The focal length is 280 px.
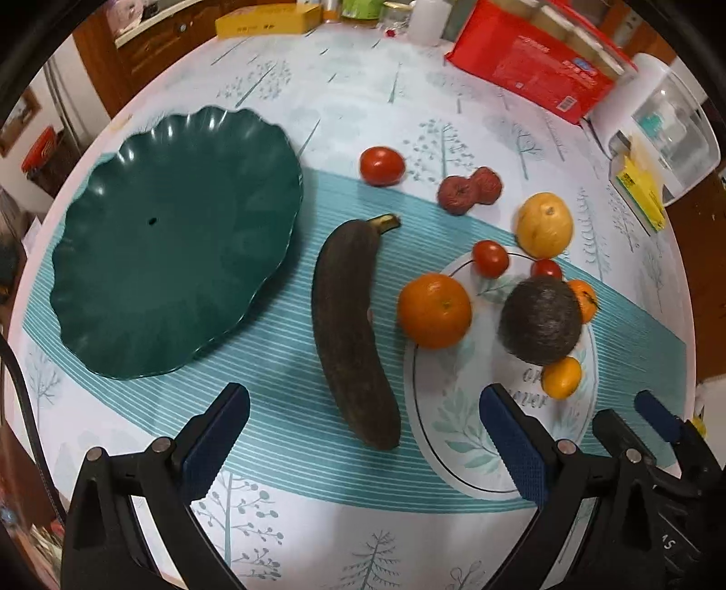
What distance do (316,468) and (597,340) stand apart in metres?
0.275

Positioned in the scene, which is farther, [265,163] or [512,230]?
[512,230]

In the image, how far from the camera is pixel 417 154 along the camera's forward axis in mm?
224

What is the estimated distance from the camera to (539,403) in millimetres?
178

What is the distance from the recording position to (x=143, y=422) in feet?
0.448

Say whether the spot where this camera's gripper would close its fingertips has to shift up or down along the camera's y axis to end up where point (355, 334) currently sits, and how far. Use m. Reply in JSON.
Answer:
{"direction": "up", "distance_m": 0.021}

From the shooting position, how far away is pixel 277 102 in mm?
225

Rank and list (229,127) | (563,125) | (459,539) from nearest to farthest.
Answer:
(459,539) → (229,127) → (563,125)

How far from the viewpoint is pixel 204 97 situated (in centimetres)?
22.1

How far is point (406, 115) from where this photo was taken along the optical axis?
240mm

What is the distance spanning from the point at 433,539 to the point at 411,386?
11.9 centimetres

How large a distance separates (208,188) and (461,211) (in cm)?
19.9

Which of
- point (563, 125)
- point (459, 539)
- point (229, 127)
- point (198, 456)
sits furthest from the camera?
point (563, 125)

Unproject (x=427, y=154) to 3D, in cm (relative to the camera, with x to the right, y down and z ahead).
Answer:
(6.1, -14.1, 22.5)

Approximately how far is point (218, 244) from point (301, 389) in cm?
11.2

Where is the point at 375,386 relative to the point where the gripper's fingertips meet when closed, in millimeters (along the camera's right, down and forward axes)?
(7, 6, 9)

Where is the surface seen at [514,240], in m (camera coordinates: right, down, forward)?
(0.134, -0.059, 0.214)

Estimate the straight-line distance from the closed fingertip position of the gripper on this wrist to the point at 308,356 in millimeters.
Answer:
49

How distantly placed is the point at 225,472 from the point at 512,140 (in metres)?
0.426

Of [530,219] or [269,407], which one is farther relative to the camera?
[530,219]

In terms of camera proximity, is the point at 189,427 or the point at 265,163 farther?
the point at 265,163

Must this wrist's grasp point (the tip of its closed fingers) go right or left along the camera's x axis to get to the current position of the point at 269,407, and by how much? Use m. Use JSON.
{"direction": "left", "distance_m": 0.055}

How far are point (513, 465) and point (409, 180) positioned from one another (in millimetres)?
212

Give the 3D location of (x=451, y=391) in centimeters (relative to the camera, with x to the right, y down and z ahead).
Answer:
(5.9, 5.5, 17.2)

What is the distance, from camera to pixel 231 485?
13.7 centimetres

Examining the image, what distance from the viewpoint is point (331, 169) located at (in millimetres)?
206

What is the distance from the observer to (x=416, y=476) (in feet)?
0.507
